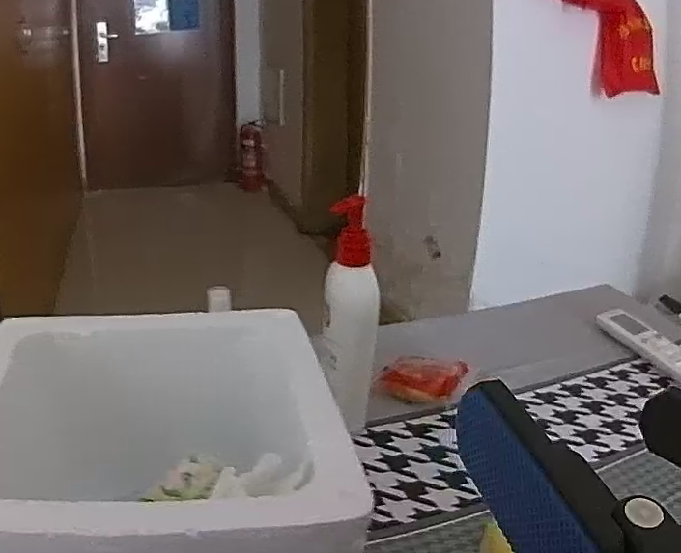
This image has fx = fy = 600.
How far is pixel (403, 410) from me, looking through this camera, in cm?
54 centimetres.
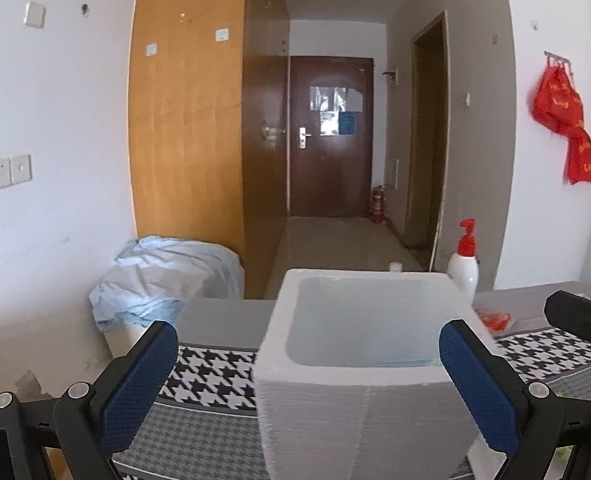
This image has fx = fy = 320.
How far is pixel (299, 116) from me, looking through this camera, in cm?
363 centimetres.
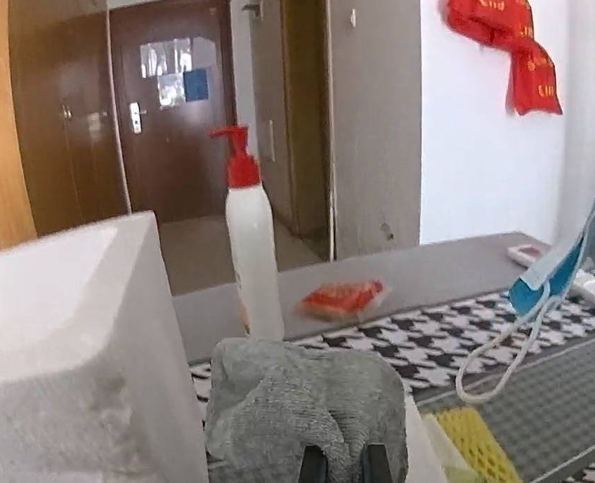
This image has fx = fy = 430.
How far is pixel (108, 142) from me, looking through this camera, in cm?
311 centimetres.
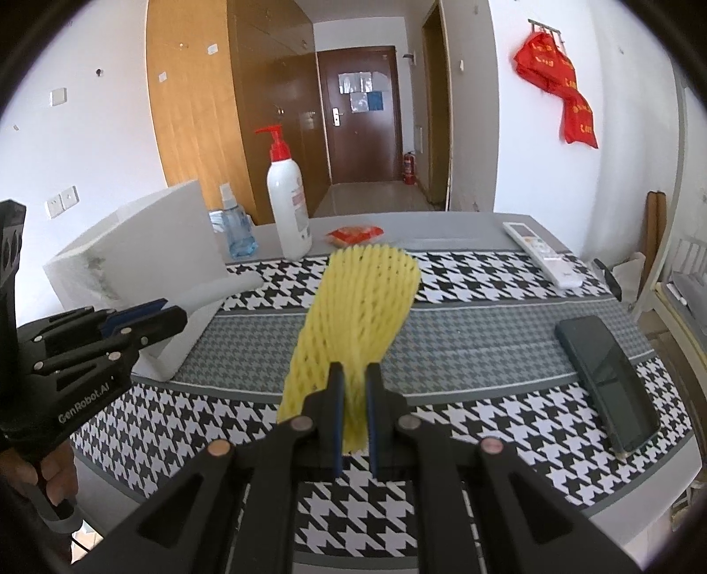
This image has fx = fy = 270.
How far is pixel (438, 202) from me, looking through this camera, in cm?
265 centimetres.
